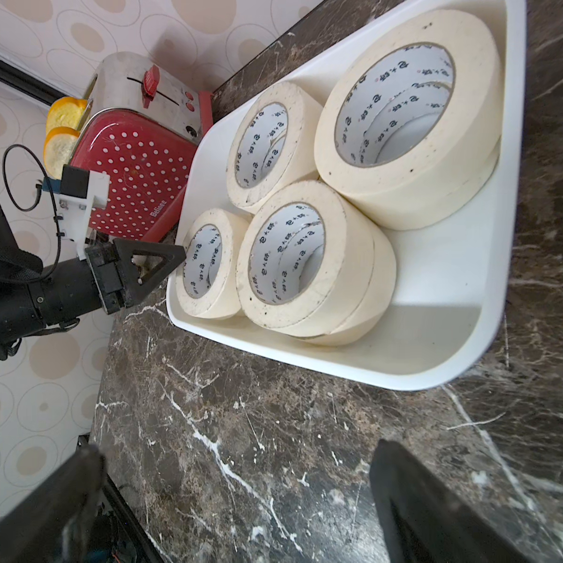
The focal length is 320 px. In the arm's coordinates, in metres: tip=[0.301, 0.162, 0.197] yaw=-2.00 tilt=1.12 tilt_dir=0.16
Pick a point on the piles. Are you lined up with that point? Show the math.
Piles: pixel (358, 277)
Spot straight below the gripper: (452, 438)
Error right in the picture ≈ -0.018 m
Error up in the picture ≈ 0.095 m
Picture right, in the arm's axes = (cos(yaw), sin(yaw)) = (cos(-2.00), sin(-2.00)) = (-0.416, -0.909)
Picture up, in the arm's axes = (-sin(yaw), cos(yaw)) = (0.909, -0.416)
Move = error right × picture right + error up × picture up = -0.018 × (-0.416, -0.909) + 0.095 × (0.909, -0.416) = (0.094, -0.023) m
New position = tip + move = (0.301, 0.162) + (0.094, -0.023) = (0.395, 0.139) m
Distance to move = √(0.094² + (-0.023)²) = 0.097 m
Lined up (within 0.02 m)? 0.097 ≥ 0.02, so no
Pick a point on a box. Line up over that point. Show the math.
Box: pixel (438, 272)
Spot straight below the gripper: (452, 438)
Error right in the picture ≈ 0.016 m (measured in the arm's xy plane; from this camera angle, the point appears left of the landing spot)
Error up in the picture ≈ 0.105 m
Picture right, in the arm's axes = (cos(yaw), sin(yaw)) = (cos(-2.00), sin(-2.00)) = (-0.416, -0.909)
Picture up, in the arm's axes = (-sin(yaw), cos(yaw)) = (0.909, -0.416)
Move = error right × picture right + error up × picture up = 0.016 × (-0.416, -0.909) + 0.105 × (0.909, -0.416) = (0.089, -0.058) m
New position = tip + move = (0.301, 0.162) + (0.089, -0.058) = (0.390, 0.104) m
Distance to move = √(0.089² + (-0.058)²) = 0.106 m
Lined up to begin with (within 0.02 m)? 0.106 ≥ 0.02, so no
